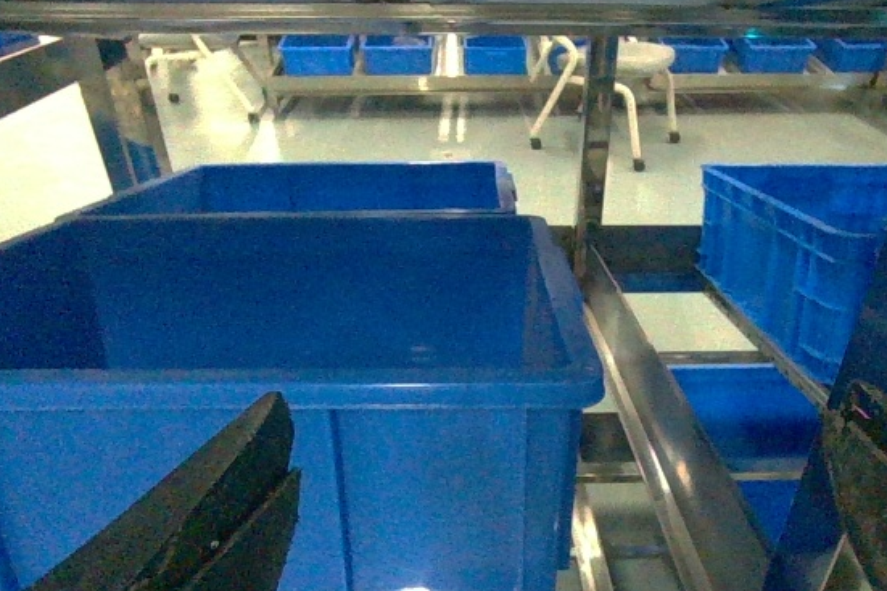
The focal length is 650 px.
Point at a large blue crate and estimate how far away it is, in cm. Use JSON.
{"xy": [470, 185], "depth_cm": 97.7}
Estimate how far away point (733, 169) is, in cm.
100.9
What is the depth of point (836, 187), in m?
1.033
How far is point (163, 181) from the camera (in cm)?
86.6
